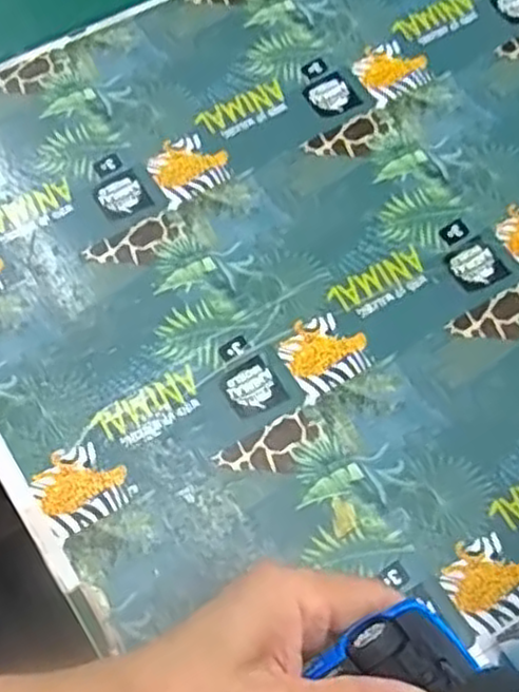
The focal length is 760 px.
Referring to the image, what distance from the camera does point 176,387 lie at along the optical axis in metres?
0.394

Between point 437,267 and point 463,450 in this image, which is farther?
point 437,267

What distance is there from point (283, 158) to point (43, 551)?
0.871ft

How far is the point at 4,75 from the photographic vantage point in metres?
0.484

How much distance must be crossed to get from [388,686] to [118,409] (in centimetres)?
19.1

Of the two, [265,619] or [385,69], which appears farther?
[385,69]

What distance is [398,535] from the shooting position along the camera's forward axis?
14.41 inches

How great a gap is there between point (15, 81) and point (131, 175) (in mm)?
103

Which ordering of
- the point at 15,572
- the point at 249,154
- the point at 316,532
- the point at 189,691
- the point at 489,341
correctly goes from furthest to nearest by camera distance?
the point at 15,572, the point at 249,154, the point at 489,341, the point at 316,532, the point at 189,691

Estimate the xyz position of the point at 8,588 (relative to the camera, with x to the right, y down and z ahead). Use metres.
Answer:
(-0.194, 0.188, 0.557)

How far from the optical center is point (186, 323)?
0.413 m

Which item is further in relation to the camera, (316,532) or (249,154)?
(249,154)

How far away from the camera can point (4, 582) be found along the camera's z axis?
562 millimetres

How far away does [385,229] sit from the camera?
0.449 meters

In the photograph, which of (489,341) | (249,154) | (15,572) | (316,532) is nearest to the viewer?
(316,532)

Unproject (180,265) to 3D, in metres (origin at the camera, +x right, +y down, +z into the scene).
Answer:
(-0.045, -0.043, 0.430)

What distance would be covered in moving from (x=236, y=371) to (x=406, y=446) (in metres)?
0.095

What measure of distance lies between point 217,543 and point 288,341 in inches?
4.58

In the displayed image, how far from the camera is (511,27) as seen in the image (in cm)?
53.0

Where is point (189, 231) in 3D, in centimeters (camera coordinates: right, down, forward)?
(-4.1, -6.2, 44.0)

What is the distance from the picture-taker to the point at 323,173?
0.467 m

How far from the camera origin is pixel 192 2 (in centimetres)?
52.5

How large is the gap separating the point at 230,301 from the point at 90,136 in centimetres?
14.1
